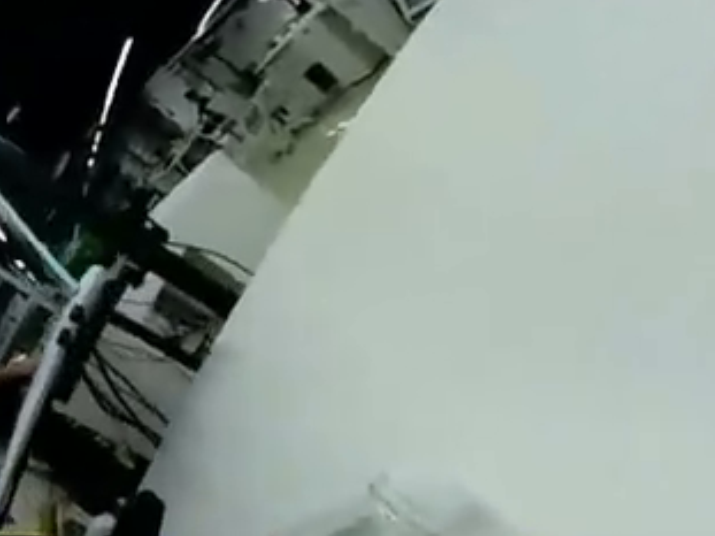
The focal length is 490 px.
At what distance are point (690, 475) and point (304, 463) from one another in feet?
0.683

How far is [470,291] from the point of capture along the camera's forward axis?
0.824 feet

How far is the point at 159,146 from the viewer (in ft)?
16.398

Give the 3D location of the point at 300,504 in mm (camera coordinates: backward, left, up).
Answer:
(-242, 31, -129)

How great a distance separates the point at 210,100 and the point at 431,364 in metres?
5.354

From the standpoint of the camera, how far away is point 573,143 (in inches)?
10.17

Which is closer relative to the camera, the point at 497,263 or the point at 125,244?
the point at 497,263

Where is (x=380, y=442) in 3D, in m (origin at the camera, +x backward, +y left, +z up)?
(-0.229, -0.012, -0.086)

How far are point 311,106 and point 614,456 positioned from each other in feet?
16.265

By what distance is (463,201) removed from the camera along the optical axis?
309mm

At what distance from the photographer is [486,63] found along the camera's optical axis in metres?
0.424

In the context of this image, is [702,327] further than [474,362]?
No

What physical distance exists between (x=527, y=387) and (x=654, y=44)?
0.245m

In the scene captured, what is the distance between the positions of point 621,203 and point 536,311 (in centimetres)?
6.8

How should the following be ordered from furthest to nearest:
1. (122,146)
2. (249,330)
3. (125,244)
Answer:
(122,146), (125,244), (249,330)

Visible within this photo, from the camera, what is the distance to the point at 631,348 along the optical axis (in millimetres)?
159

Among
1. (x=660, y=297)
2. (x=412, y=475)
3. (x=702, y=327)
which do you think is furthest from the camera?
(x=412, y=475)

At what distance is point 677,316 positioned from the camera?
0.151 metres

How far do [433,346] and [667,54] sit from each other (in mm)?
237

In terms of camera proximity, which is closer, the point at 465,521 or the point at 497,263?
the point at 465,521

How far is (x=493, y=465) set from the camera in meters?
0.173

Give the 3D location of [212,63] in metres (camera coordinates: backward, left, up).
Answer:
(-4.971, 1.568, 2.355)

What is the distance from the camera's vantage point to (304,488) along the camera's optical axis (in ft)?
0.812
